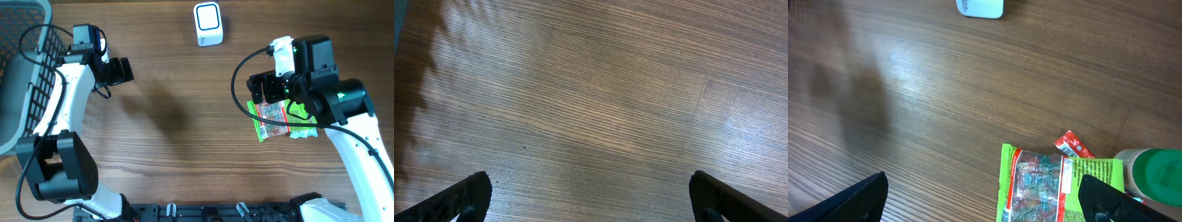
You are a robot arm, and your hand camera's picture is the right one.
**Euclidean distance, fingertips → the small red packet at (1072, 146)?**
267mm

**How far left or right should I steer the arm to line up with the green-capped bottle at (1157, 176)?**
right: 208mm

**If the hand keeps moving straight where it points, how far until the fingertips are level with the green-capped bottle at (1157, 176)?**
112mm

